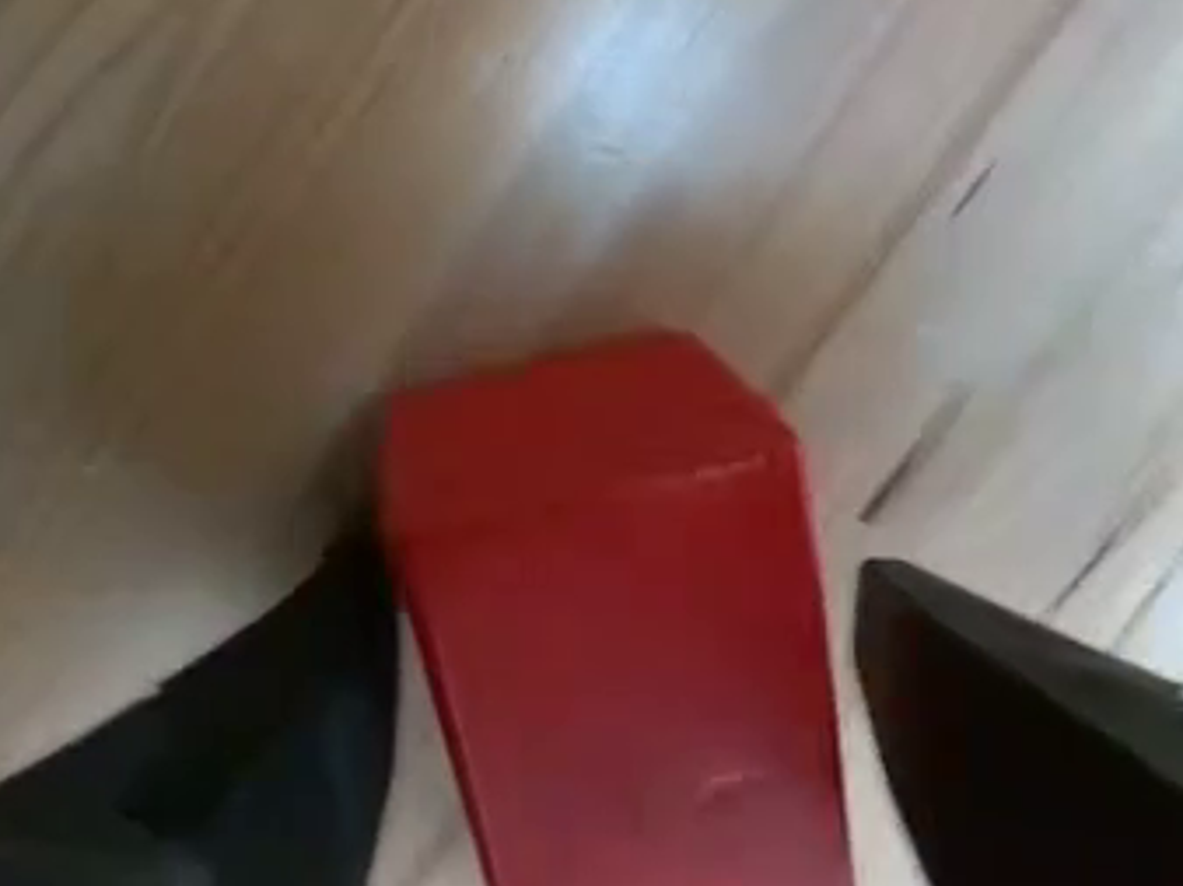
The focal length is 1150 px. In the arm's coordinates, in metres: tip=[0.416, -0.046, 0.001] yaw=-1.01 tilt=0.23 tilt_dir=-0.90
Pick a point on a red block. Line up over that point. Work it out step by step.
Red block: pixel (603, 646)
Where the gripper would land: (653, 610)
Gap right in the image ≈ -0.013 m
Gap up in the image ≈ 0.012 m (measured parallel to the ground, though from here the point appears below the landing spot)
Image right, in the arm's axes = (cos(yaw), sin(yaw)) = (cos(-1.01), sin(-1.01)) = (0.532, -0.847)
Image up, in the arm's axes = (-sin(yaw), cos(yaw)) = (0.847, 0.532)
Move = gap right × image right + gap up × image up = -0.013 × (0.532, -0.847) + 0.012 × (0.847, 0.532) = (0.003, 0.017) m
Goal = tip + move = (0.416, -0.046) + (0.003, 0.017) = (0.419, -0.029) m
Distance to move = √(0.003² + 0.017²) = 0.017 m
Lined up already (within 0.02 m)? 0.017 < 0.02, so yes
